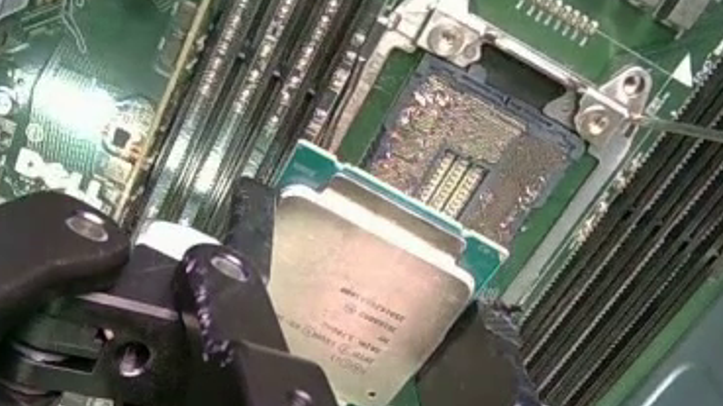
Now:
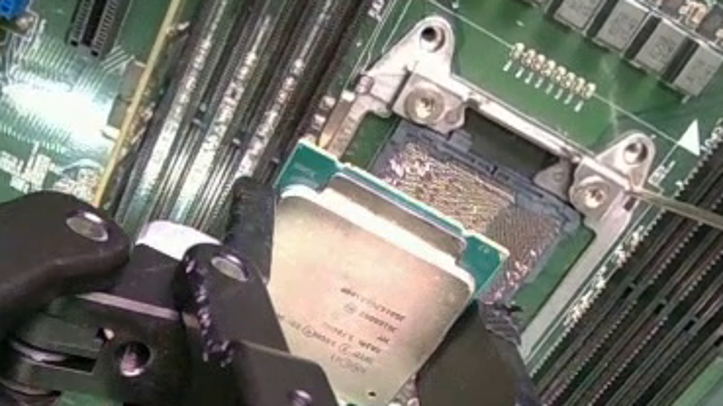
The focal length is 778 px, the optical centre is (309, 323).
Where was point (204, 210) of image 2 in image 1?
[243, 147]
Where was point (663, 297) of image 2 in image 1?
[659, 219]
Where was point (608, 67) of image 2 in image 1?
[609, 6]
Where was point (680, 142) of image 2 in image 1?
[674, 74]
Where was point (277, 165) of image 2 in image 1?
[313, 97]
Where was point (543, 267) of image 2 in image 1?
[551, 192]
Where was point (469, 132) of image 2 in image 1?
[485, 65]
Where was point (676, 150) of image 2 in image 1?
[671, 82]
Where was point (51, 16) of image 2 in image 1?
out of view
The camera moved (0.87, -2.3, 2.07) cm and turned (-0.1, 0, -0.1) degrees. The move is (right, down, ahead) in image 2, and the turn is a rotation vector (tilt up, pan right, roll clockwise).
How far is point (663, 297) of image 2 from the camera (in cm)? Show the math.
Match in image 1: (659, 219)
Lens distortion: small
Without the rotation = (659, 219) rotated by (0.1, 0, 0.1) degrees = (659, 218)
Parallax in y = 218 - 297 = -79 px
Pixels from centre = 218 - 323 = -105 px
Depth = (focal length × move down - pixels from centre × move ahead) / parallax = (778 × (-2.3) - (-105) × 2.07) / (-79) = (-1789.4 - (-217.35)) / (-79) = -1572.05 / (-79) = 19.9 cm
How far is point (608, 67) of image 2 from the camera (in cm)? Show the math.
Match in image 1: (609, 6)
Lens distortion: small
Without the rotation = (609, 6) rotated by (0.1, 0, 0.1) degrees = (610, 5)
Parallax in y = 5 - 67 = -62 px
Pixels from centre = 5 - 323 = -318 px
Depth = (focal length × move down - pixels from centre × move ahead) / parallax = (778 × (-2.3) - (-318) × 2.07) / (-62) = (-1789.4 - (-658.26)) / (-62) = -1131.14 / (-62) = 18.2 cm
